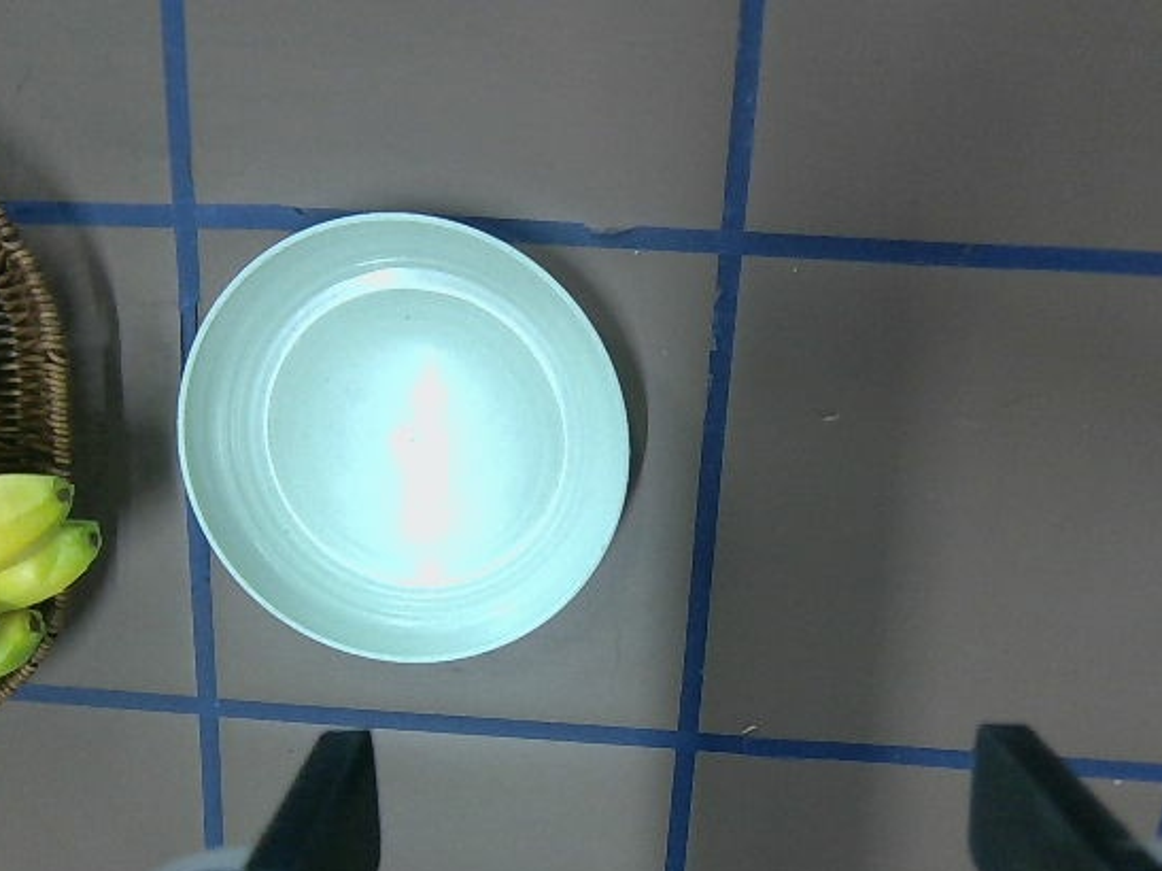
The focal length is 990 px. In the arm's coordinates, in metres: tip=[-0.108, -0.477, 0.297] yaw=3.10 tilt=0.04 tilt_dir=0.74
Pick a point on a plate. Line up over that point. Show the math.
Plate: at (402, 413)
Going straight down, the gripper lands at: (661, 437)
Gap right in the picture ≈ -0.116 m
Gap up in the picture ≈ 0.013 m
Picture right, in the arm's axes = (cos(yaw), sin(yaw)) = (cos(3.10), sin(3.10)) = (-0.999, 0.042)
Picture up, in the arm's axes = (-sin(yaw), cos(yaw)) = (-0.042, -0.999)
Move = gap right × picture right + gap up × picture up = -0.116 × (-0.999, 0.042) + 0.013 × (-0.042, -0.999) = (0.115, -0.018) m
New position = tip + move = (-0.108, -0.477) + (0.115, -0.018) = (0.007, -0.495) m
Distance to move = √(0.115² + (-0.018)²) = 0.116 m
Lined up before moving (within 0.02 m)? 0.116 ≥ 0.02, so no
